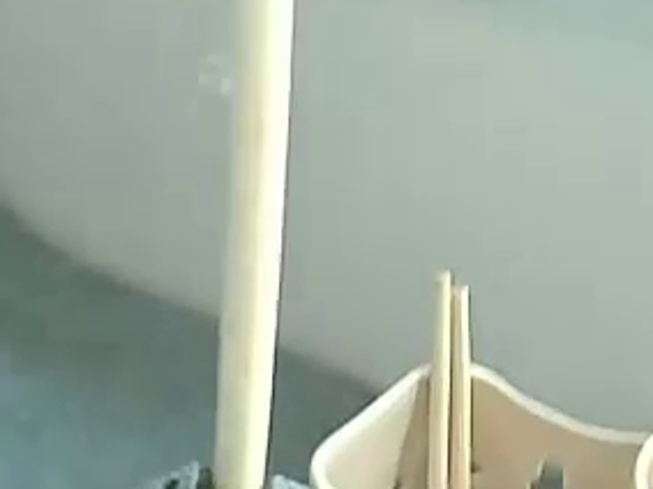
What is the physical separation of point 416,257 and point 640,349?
0.12m

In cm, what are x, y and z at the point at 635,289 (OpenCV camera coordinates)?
(13.9, 2.0, 47.2)

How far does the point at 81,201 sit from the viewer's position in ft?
2.25

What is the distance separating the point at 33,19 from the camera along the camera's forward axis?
66.0 cm

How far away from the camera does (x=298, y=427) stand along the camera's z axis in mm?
543

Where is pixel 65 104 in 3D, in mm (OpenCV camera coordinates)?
(-167, -89, 666)

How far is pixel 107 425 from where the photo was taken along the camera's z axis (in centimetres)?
53.1

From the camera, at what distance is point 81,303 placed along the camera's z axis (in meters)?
0.65

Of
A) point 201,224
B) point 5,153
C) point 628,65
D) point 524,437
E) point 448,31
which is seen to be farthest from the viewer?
point 5,153

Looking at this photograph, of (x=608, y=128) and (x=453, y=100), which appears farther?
(x=453, y=100)

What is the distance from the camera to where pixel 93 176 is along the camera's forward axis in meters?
0.67

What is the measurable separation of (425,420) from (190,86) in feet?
1.18

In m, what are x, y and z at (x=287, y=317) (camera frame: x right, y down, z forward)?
(-0.023, 0.043, 0.605)

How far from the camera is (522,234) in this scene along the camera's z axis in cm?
49.8

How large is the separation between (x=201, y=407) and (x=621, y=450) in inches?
12.71

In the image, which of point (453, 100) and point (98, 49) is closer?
point (453, 100)

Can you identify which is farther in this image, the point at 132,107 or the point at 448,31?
the point at 132,107

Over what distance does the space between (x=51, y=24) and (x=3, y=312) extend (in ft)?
0.60

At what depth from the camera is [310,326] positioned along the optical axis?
595 mm

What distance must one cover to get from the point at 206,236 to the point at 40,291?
12.2cm

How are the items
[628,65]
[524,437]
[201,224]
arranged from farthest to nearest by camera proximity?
[201,224], [628,65], [524,437]

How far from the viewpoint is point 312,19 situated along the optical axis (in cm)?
53.5

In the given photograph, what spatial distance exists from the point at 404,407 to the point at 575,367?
0.804 ft
